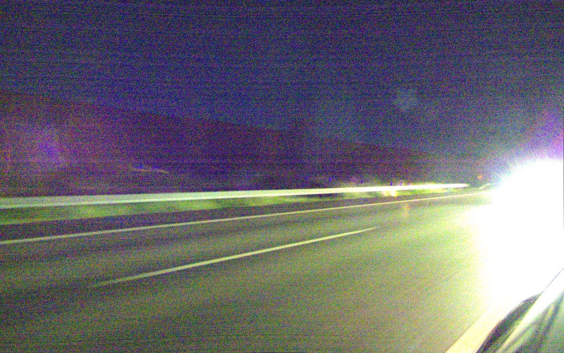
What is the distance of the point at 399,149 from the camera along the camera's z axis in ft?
115

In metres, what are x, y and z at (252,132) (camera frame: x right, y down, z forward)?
(-1.89, -2.82, 21.12)

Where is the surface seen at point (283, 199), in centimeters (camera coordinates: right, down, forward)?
(30, 142, 1617)

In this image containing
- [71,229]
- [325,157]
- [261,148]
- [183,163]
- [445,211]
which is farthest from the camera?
[325,157]

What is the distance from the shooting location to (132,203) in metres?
11.4

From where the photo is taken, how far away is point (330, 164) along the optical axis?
26910 millimetres

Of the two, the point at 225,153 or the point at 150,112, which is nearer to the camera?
the point at 150,112

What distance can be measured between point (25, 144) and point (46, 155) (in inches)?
33.6

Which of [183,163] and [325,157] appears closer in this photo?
[183,163]

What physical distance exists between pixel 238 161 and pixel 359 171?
13.1 meters

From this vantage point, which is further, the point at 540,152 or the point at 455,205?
the point at 540,152

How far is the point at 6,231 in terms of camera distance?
23.9 ft

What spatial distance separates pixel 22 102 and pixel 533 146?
94.8 m

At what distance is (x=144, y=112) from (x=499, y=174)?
237 feet

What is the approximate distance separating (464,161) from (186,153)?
49042mm

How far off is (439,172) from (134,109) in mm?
41414

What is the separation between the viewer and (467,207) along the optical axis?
45.9 feet

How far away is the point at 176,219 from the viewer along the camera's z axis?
967 centimetres

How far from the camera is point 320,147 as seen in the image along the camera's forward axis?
2599 centimetres

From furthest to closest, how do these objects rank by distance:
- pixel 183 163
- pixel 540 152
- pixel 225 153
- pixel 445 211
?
pixel 540 152 → pixel 225 153 → pixel 183 163 → pixel 445 211

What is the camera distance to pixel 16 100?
12.9 meters

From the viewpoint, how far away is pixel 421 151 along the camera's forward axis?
39.0 metres

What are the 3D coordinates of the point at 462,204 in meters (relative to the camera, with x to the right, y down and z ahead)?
(9.69, 1.59, 15.36)
